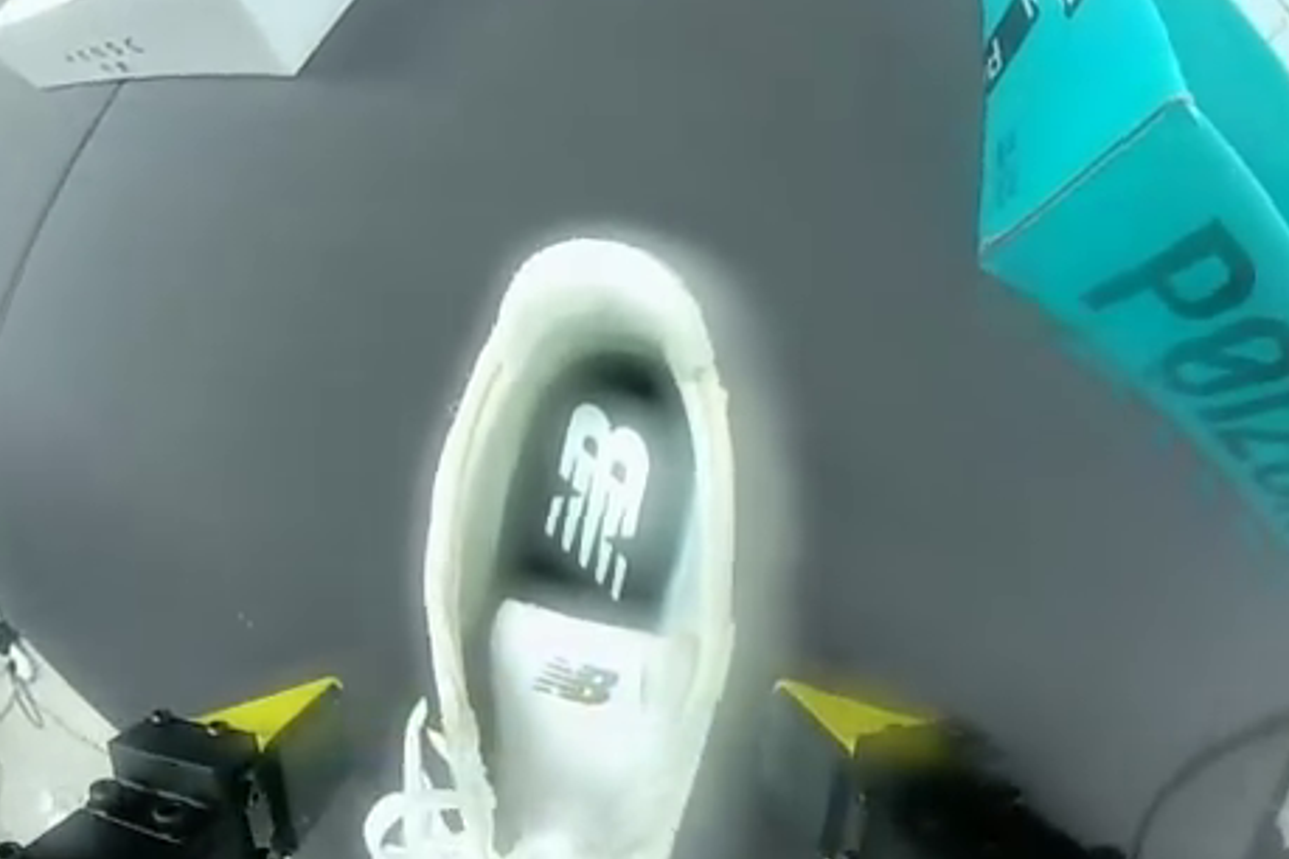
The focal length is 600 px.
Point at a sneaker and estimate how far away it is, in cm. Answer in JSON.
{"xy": [574, 633], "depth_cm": 14.0}
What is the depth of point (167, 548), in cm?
24.8
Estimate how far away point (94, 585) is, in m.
0.25
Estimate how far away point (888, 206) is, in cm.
23.0
